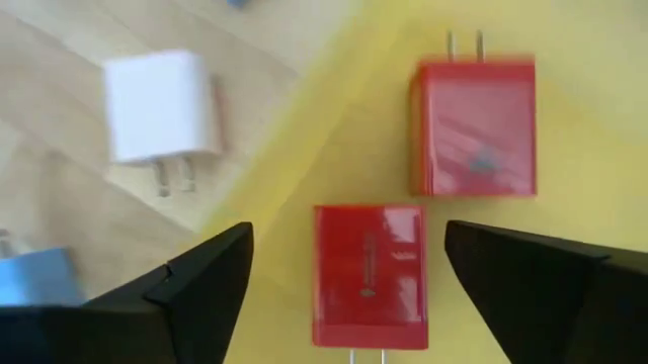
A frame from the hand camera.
If the gripper is at the image centre, which way, left or right, must it move in the image to get away from the red plug block at pixel (x=473, y=96)?
left
Annotating this image, I draw a line starting at the gripper and ending at the white charger. Does it head right or left?
left
An arrow in the image starts at the red plug block at pixel (x=473, y=96) and ends at the white charger. Ignoring vertical movement, which way does it point, left or right?
left
